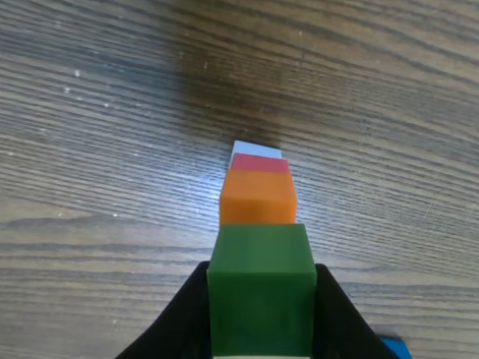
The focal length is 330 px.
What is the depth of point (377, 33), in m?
0.162
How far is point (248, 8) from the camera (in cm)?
15.7
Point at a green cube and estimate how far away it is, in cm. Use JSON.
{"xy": [261, 266], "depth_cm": 8.5}
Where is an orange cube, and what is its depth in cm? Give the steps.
Position in the image: (258, 199)
Edge pixels: (221, 196), (296, 196)
Apparent size = 296 - 221 = 75 px
Actual size ≈ 2.7 cm
Distance = focal length · actual size / apparent size = 330 · 2.7 / 75 = 11.9 cm
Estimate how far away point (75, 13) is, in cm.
15.7
